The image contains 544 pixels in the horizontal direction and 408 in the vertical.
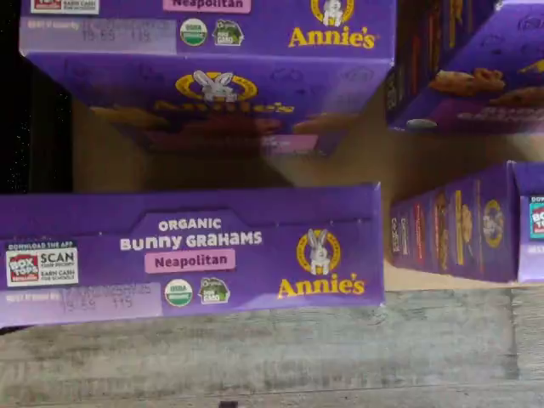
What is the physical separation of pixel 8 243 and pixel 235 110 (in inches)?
4.65

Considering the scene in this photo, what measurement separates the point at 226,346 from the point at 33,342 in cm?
16.7

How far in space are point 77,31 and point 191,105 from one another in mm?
67

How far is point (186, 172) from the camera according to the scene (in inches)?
15.21

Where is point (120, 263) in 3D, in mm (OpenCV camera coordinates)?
(-55, 17, 179)

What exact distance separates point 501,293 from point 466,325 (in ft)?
0.14

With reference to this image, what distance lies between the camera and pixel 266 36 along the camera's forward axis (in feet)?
0.61

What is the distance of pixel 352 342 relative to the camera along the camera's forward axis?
44.6cm

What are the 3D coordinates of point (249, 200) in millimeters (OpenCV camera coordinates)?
(-11, -5, 182)

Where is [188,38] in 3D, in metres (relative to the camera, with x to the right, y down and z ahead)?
(-0.033, -0.063, 0.186)

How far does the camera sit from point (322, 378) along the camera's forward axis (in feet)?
1.45

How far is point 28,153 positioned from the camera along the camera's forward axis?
328 mm

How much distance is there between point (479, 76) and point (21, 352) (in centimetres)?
41.9

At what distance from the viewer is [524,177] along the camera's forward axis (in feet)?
0.60

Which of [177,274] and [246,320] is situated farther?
[246,320]

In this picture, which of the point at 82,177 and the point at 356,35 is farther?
the point at 82,177

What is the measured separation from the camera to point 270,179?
38.8 cm

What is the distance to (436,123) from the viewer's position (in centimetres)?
35.9

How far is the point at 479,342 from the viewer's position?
44.5 centimetres

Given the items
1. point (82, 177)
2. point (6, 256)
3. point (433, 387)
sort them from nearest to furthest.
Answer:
point (6, 256), point (82, 177), point (433, 387)

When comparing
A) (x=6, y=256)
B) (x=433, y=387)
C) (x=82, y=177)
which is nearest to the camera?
(x=6, y=256)

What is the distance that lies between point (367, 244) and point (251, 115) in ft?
0.35

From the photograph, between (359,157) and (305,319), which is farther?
(305,319)
